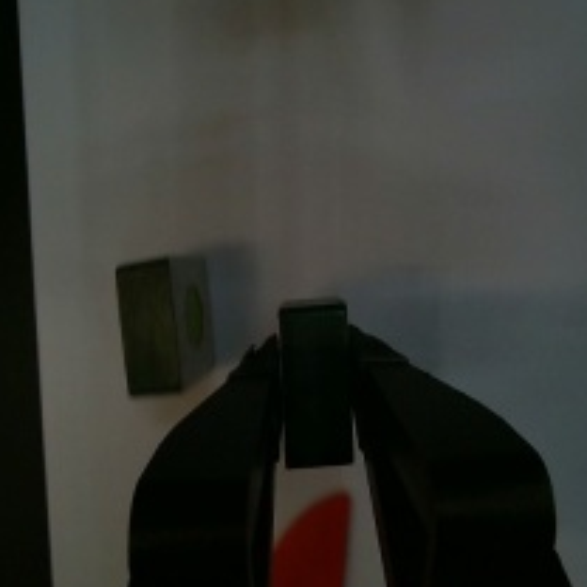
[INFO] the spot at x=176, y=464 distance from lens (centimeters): 7.9
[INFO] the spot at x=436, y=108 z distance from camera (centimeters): 16.9
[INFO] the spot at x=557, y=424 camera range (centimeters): 16.8
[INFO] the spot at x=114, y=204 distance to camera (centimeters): 19.0
